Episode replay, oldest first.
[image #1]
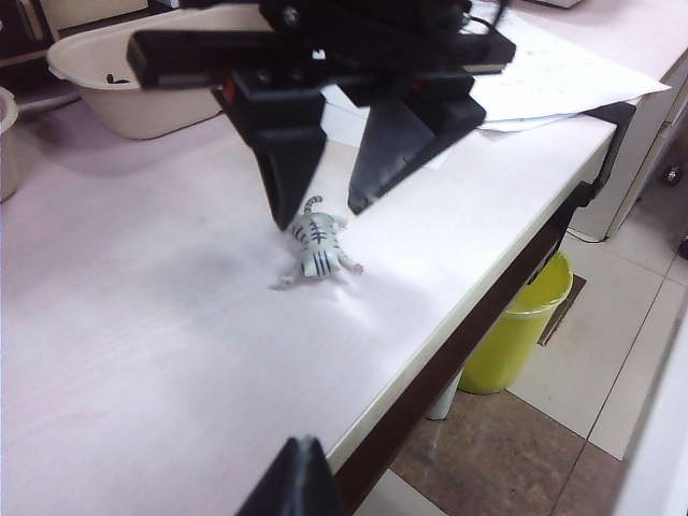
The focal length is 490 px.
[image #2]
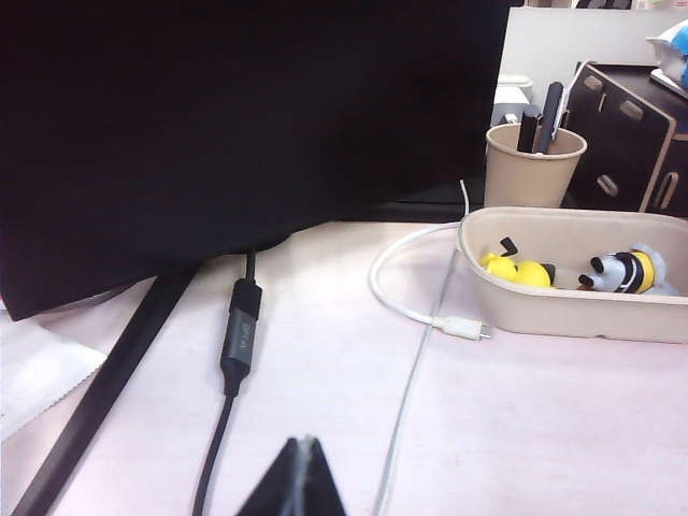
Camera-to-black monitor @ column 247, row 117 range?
28.9 centimetres.
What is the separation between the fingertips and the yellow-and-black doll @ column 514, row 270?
28.0 centimetres.
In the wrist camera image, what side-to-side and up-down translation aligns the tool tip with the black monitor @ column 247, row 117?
5.5 centimetres to the left and 1.2 centimetres up.
